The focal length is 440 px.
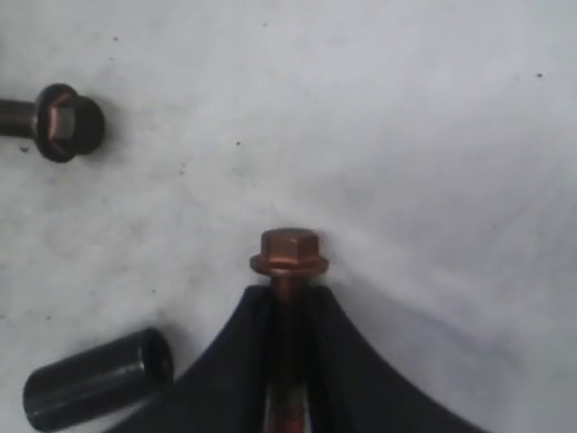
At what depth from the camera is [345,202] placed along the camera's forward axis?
0.127 m

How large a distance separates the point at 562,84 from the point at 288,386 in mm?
109

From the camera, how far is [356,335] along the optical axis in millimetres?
92

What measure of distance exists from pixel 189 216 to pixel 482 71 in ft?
0.301

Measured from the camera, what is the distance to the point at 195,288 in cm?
13.0

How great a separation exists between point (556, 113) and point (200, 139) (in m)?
0.099

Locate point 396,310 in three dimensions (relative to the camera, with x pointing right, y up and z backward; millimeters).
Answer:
(31, -33, -128)

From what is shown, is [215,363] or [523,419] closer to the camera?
[215,363]

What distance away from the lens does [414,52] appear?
0.124 m

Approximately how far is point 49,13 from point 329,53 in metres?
0.081

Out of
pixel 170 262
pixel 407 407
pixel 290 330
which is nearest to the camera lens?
pixel 407 407

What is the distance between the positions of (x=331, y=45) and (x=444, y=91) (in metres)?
0.034

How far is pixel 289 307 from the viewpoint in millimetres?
108

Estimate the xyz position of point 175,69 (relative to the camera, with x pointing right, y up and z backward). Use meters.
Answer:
(-0.032, 0.036, -0.127)

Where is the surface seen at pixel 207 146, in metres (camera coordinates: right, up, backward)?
(-0.023, 0.014, -0.128)

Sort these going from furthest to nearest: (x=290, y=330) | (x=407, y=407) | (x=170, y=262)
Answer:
(x=170, y=262), (x=290, y=330), (x=407, y=407)

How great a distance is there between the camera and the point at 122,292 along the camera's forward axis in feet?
0.431

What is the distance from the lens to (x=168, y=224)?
13.0 cm

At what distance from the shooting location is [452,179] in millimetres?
125

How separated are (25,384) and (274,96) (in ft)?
0.346

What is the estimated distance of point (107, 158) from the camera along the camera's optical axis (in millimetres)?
129

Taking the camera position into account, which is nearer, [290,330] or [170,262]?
[290,330]
